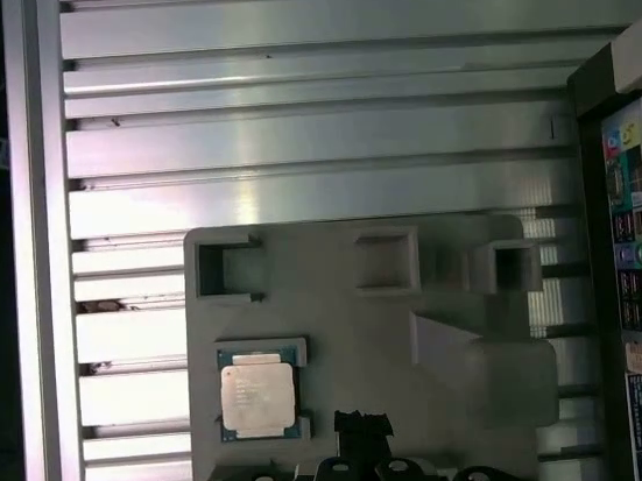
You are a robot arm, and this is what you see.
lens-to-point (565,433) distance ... 28.9 centimeters
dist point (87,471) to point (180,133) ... 22.4 centimeters
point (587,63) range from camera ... 27.3 centimeters
